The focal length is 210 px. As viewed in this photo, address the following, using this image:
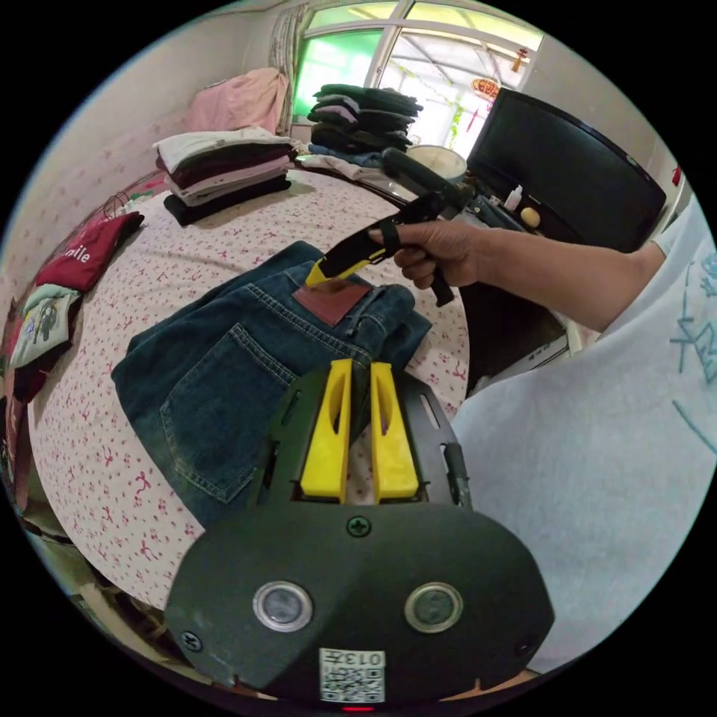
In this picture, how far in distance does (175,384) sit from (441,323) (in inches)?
18.94

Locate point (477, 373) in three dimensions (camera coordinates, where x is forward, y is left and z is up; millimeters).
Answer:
(1164, -710, -51)

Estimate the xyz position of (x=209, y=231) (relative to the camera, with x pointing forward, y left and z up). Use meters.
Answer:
(0.415, 0.413, 0.362)

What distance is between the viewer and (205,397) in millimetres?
229

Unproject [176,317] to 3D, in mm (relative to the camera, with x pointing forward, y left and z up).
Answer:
(243, 282, 72)

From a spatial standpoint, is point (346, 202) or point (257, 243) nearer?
point (257, 243)

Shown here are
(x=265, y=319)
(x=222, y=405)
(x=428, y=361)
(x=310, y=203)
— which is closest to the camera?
(x=222, y=405)

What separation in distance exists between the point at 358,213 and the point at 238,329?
55.6cm

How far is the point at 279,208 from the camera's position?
1.682ft

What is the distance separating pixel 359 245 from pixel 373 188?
2.521ft

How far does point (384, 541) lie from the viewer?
42mm

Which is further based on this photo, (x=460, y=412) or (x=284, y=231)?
(x=284, y=231)

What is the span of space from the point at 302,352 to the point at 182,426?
197 mm

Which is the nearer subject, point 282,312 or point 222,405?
point 222,405

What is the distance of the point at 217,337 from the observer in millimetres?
262

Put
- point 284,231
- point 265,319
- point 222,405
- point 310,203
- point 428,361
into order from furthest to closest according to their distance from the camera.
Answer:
1. point 310,203
2. point 284,231
3. point 428,361
4. point 265,319
5. point 222,405

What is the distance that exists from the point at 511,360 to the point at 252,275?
1.145 meters

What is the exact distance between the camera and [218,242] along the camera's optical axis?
0.401 metres

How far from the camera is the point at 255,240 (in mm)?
423

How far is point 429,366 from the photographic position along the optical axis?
1.185ft

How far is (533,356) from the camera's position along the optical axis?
767mm

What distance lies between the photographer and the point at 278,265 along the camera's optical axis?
328mm

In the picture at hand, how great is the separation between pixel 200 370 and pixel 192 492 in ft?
0.541
